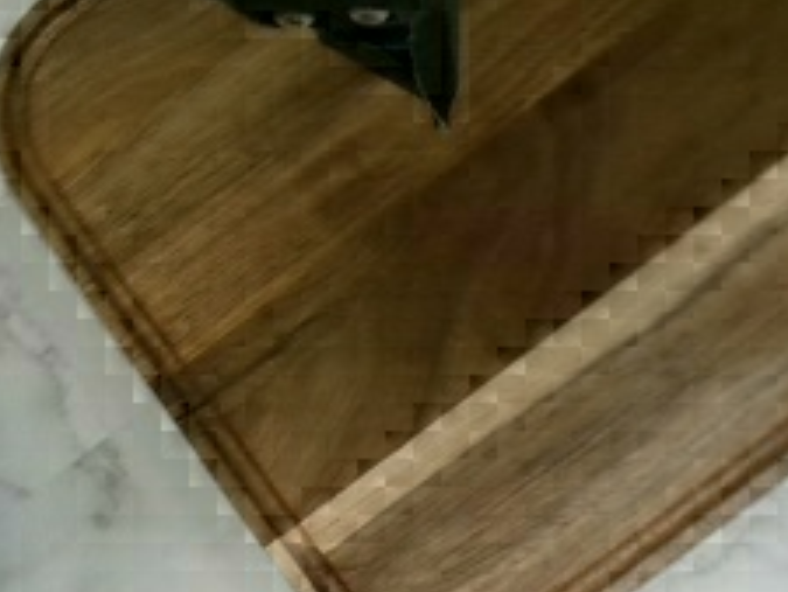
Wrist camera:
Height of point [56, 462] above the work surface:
0 centimeters.
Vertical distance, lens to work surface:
40 centimeters.
